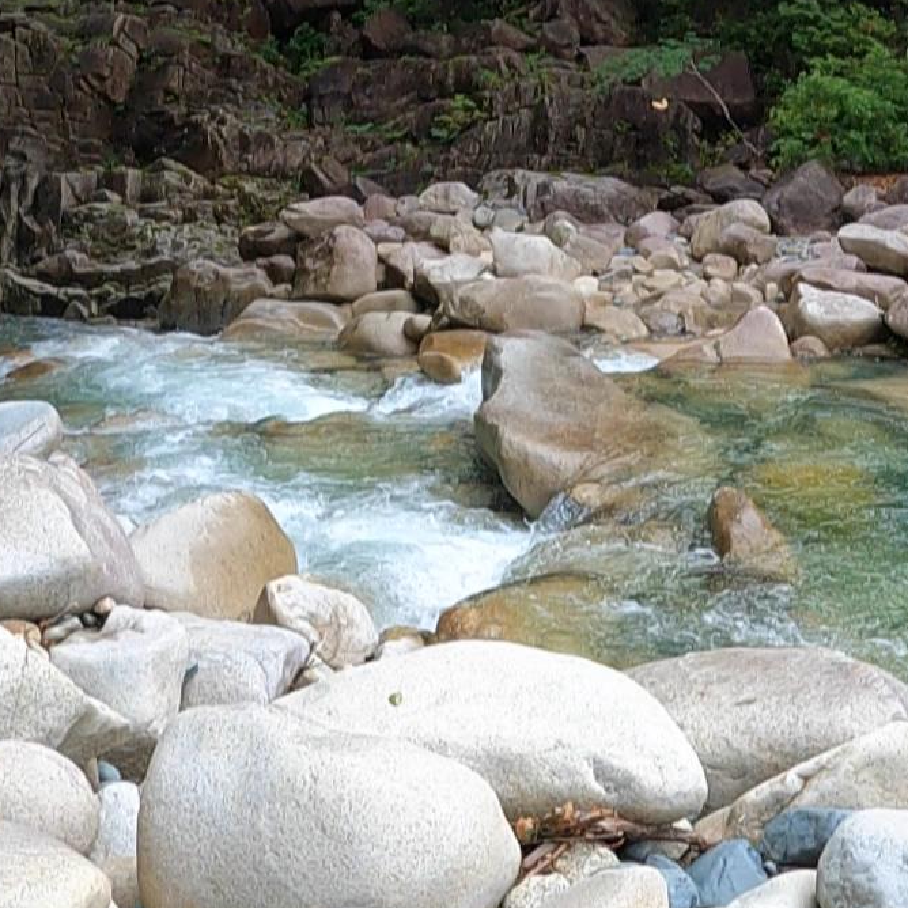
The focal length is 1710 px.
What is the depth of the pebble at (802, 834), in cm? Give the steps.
Edges: (754, 846), (849, 812)
Real size ≈ 26.0 cm
Size in the image = √((849 - 754)² + (846 - 812)²) = 101 px
Distance = focal length × real size / size in the image = 1710 × 26.0 / 101 = 440.2 cm
